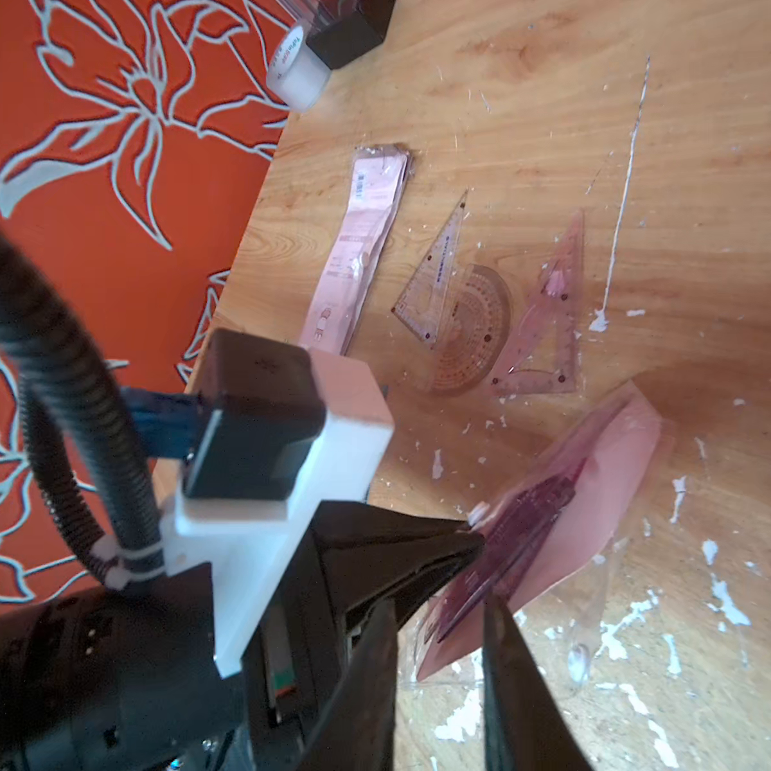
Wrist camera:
Physically, the protractor at 474,341 is about 9.0 centimeters in length.
